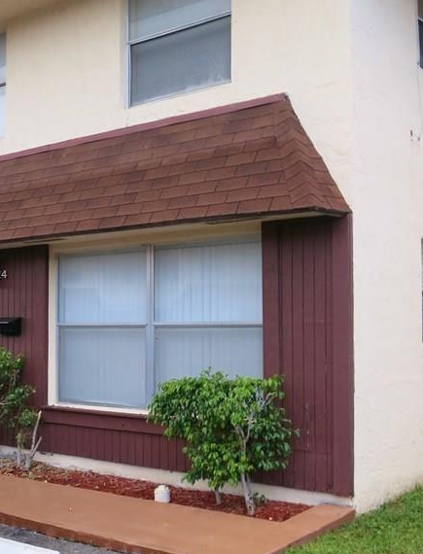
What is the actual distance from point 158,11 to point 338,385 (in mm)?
4502

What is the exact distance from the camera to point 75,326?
329 inches

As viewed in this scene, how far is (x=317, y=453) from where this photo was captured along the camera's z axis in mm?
6252

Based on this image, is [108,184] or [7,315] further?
[7,315]

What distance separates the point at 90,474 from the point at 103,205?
293 centimetres

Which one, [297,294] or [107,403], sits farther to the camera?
[107,403]

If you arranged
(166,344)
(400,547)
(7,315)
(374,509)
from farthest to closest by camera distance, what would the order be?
(7,315) → (166,344) → (374,509) → (400,547)

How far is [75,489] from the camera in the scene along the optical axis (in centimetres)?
709

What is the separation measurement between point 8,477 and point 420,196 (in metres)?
5.22

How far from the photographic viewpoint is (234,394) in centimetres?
594

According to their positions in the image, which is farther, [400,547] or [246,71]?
[246,71]

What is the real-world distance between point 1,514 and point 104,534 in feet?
3.81

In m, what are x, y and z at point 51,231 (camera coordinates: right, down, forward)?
(-1.65, -0.46, 7.43)

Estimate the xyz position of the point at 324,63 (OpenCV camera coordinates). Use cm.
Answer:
(101, -191, 642)

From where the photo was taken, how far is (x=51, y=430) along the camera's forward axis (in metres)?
8.39

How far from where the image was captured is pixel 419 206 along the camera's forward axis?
24.3 ft

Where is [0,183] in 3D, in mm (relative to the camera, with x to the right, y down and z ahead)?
(-2480, -1103, 8528)

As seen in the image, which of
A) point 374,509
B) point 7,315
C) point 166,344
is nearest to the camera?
point 374,509

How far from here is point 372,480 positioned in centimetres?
630

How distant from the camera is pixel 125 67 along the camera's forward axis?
26.2 feet

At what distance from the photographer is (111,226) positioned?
6.91 m

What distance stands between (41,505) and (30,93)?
194 inches

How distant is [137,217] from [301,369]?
2.07 meters
